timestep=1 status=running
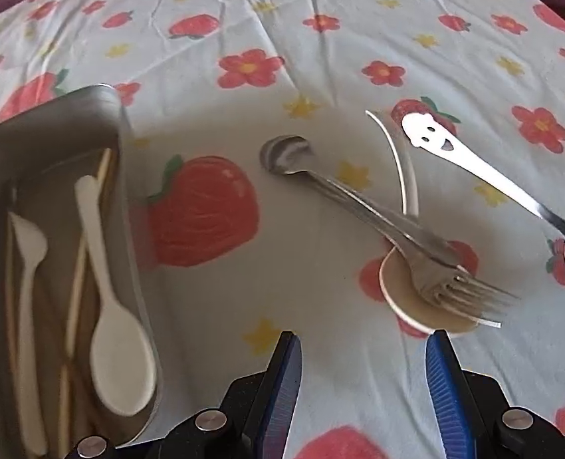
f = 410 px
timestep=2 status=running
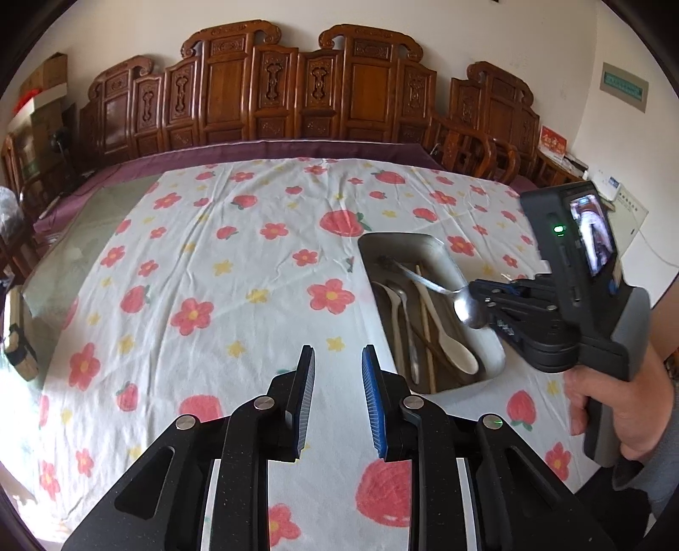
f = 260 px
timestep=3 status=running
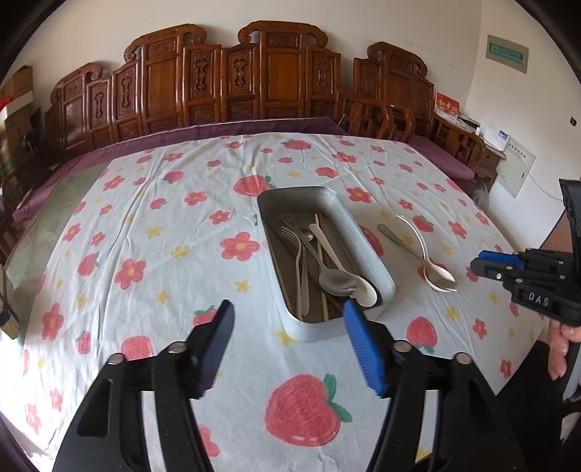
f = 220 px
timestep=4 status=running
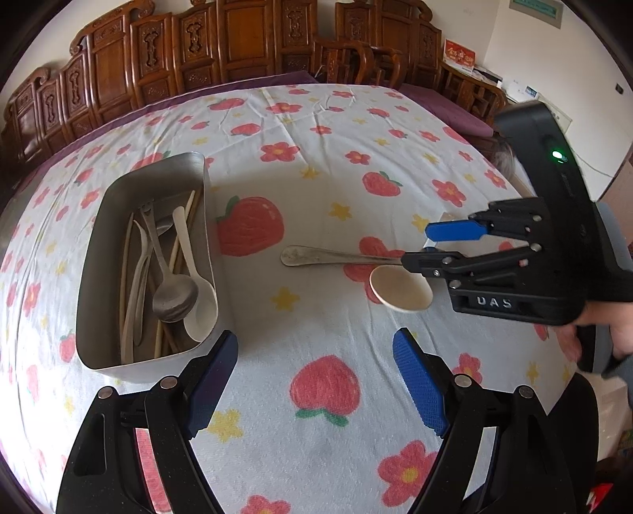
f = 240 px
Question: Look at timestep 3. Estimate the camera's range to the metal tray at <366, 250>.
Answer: about 26.4 cm

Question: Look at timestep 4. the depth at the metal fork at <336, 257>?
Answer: about 21.9 cm

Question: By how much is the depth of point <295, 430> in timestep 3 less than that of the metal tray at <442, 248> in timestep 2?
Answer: 16.5 cm

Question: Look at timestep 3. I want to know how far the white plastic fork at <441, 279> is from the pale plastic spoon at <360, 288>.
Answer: about 15.3 cm

